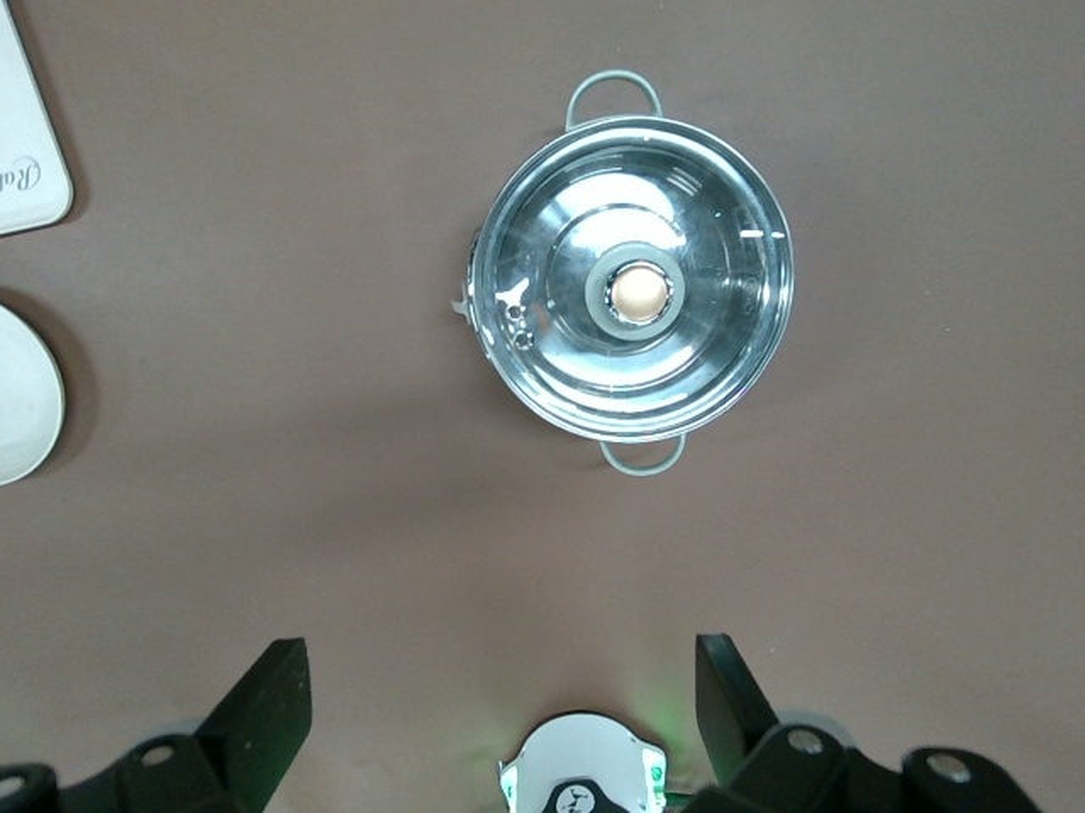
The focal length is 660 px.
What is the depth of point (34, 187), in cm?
60.8
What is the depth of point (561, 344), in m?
0.498
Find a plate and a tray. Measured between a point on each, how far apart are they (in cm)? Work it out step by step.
Plate: at (22, 398), depth: about 65.7 cm
Tray: at (26, 151), depth: about 60.0 cm
Gap in the image plane: about 23.3 cm
Depth gap = 65.7 - 60.0 = 5.7 cm
Total distance = sqrt(gap in the image plane^2 + depth gap^2) = sqrt(23.3^2 + 5.7^2) = 24.0 cm
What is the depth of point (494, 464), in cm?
66.9
